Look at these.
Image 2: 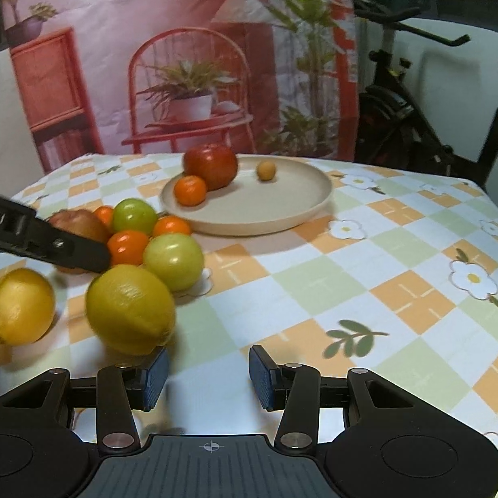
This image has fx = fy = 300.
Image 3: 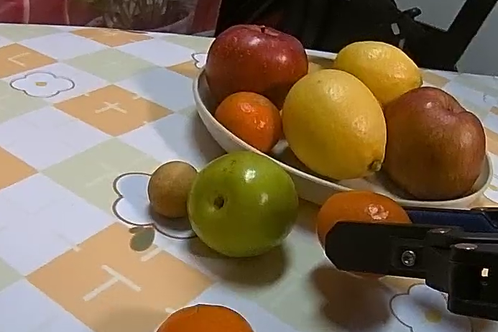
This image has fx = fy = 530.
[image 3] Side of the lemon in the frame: right.
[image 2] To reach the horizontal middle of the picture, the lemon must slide right.
